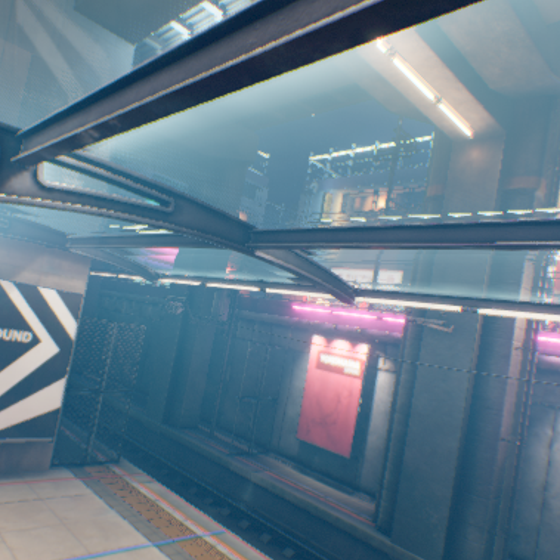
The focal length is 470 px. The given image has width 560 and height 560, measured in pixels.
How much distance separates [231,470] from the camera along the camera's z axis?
1916cm

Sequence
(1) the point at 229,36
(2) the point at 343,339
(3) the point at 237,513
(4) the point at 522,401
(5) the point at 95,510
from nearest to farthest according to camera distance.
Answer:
(1) the point at 229,36
(5) the point at 95,510
(4) the point at 522,401
(3) the point at 237,513
(2) the point at 343,339

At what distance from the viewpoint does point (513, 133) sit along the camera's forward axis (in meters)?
15.0

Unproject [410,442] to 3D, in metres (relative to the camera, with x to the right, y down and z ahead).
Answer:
(3.79, 4.93, 14.73)

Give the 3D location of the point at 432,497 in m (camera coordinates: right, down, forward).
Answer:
(4.22, 6.23, 14.00)

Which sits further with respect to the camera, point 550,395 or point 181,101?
point 550,395

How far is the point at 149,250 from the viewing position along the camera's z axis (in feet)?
136

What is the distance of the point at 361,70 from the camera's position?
44.7 ft

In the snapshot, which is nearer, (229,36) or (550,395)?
(229,36)

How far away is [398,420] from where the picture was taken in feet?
51.0

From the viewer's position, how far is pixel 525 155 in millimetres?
14712

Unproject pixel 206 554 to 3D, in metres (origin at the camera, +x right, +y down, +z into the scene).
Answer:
(-1.81, 6.56, 10.95)

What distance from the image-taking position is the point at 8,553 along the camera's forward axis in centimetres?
896

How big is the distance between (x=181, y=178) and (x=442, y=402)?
646 inches

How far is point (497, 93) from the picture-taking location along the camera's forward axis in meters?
14.3

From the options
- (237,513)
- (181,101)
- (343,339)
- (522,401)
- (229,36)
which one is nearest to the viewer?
(229,36)

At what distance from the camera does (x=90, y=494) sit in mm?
12701

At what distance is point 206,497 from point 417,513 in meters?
7.69

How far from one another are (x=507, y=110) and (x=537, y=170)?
202 cm

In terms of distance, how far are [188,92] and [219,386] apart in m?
20.8

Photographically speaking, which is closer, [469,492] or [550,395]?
[469,492]

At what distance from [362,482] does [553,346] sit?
26.7 ft

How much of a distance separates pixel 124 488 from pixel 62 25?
14003mm
